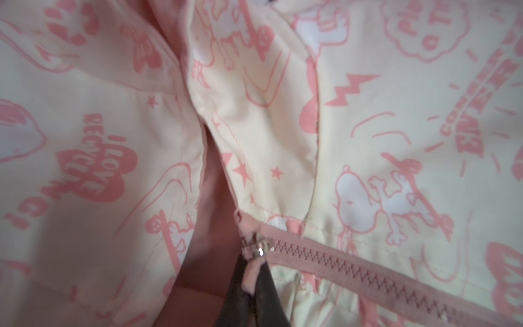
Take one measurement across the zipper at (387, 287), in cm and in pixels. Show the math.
Actual size ≈ 1.6 cm
Opposite edges: (380, 305), (394, 271)
Apparent size = sqrt((394 - 380)^2 + (305 - 271)^2) = 37 px
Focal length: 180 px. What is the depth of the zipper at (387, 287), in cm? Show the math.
Distance = focal length * actual size / apparent size = 180 * 1.6 / 37 = 7.8 cm
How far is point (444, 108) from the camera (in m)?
0.087
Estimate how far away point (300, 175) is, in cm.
9.4
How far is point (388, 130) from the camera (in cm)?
8.8
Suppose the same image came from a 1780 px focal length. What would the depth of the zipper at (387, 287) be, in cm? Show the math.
Distance = focal length * actual size / apparent size = 1780 * 1.6 / 37 = 77.0 cm
